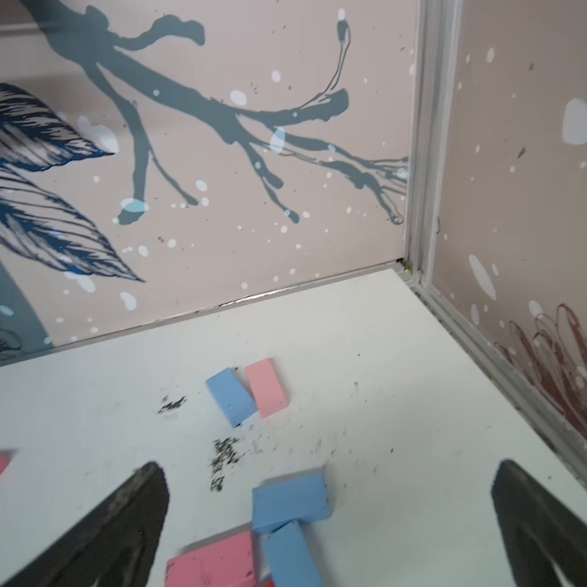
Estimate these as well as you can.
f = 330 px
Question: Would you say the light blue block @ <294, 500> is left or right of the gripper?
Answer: left

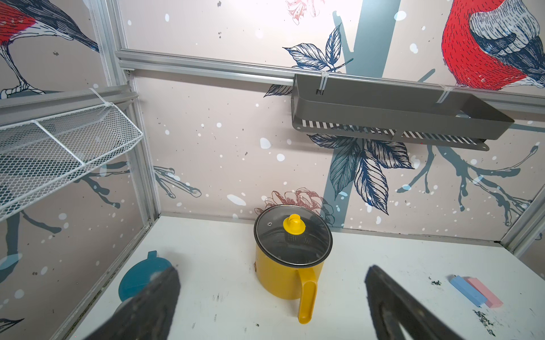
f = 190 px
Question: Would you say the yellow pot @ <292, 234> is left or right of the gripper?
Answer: right

